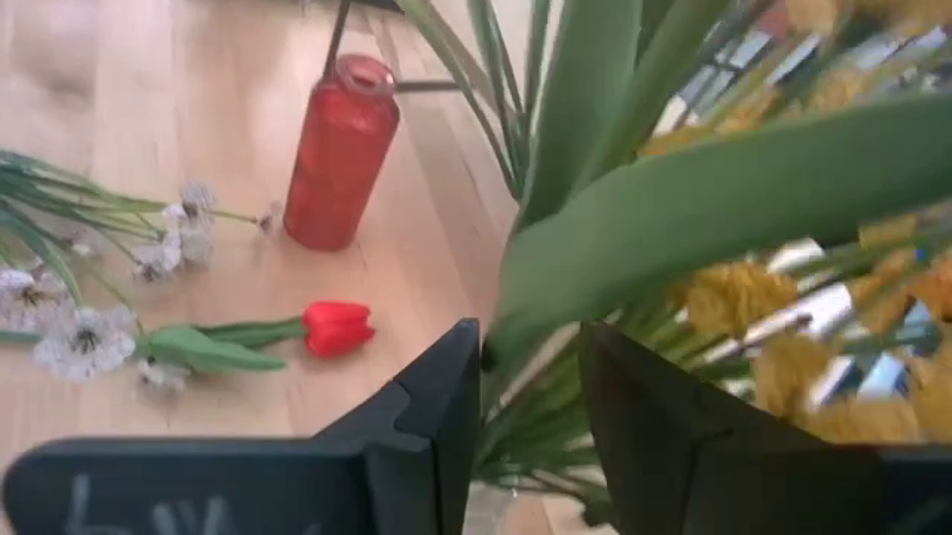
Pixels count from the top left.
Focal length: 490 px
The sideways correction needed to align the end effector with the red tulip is 92 mm to the left.
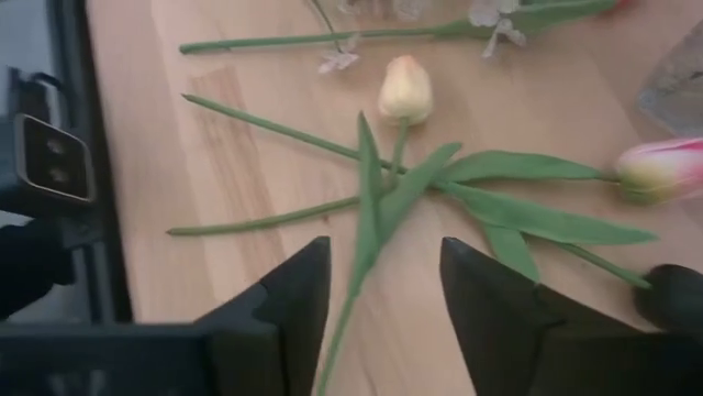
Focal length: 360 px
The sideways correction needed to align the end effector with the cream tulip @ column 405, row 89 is 21 mm to the right.
